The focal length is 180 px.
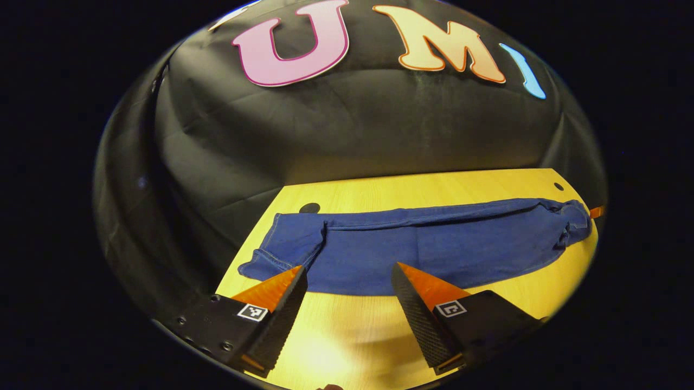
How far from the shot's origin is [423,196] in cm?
34.3

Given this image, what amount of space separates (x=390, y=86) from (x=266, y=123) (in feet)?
0.93

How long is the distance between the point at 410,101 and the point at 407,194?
0.734ft

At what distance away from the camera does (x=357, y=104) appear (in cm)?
29.8

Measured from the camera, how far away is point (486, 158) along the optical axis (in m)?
0.34

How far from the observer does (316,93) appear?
11.18 inches

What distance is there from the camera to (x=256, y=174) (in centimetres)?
43.8

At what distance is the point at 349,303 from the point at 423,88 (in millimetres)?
434

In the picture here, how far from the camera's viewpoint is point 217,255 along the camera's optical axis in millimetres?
555

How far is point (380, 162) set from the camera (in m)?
0.40

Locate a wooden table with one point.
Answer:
(353, 336)

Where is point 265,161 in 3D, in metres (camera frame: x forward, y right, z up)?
(0.411, -0.214, 0.110)

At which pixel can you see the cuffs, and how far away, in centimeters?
(271, 257), 24.9 centimeters

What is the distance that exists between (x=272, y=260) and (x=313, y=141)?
28.9cm

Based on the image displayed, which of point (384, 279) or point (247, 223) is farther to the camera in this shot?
point (247, 223)

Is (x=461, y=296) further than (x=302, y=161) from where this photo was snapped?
No

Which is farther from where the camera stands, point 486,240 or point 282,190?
point 282,190

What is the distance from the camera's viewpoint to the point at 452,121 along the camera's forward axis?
29.3cm

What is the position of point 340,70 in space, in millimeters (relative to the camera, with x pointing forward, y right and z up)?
(243, -12, 277)
